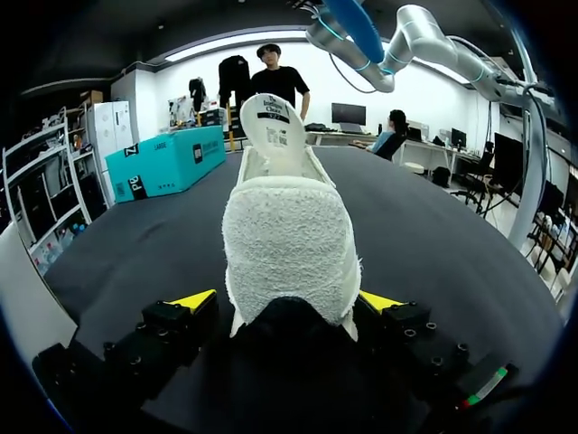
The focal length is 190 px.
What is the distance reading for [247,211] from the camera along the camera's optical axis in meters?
0.064

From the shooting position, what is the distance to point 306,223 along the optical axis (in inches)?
2.51

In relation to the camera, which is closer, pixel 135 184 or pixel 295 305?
pixel 295 305

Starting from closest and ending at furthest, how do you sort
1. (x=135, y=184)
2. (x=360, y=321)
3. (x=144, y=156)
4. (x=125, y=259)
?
1. (x=360, y=321)
2. (x=125, y=259)
3. (x=144, y=156)
4. (x=135, y=184)

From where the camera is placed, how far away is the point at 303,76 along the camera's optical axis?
2.480m

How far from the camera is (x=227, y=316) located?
0.455 ft

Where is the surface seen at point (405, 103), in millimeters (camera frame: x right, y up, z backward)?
(2229, 2221, -2558)

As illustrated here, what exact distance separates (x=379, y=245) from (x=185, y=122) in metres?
3.705

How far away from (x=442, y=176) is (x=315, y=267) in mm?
3930

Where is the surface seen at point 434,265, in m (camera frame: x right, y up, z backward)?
(0.172, -0.051, -0.169)

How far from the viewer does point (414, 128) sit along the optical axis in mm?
2532

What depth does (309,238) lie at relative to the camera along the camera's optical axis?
2.56 inches

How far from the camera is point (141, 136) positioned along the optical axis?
2372 millimetres

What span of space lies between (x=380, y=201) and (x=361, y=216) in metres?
0.083

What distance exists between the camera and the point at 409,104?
2554mm

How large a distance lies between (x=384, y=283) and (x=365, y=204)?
0.601 ft

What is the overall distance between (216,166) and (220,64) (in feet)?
6.366

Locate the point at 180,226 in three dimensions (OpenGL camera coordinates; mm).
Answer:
(-175, -8, -277)

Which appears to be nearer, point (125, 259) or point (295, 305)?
point (295, 305)

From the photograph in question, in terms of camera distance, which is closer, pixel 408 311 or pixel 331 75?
pixel 408 311

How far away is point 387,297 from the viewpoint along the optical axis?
0.146m

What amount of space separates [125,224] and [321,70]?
3.422 metres

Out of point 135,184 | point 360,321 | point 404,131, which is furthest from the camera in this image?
point 404,131
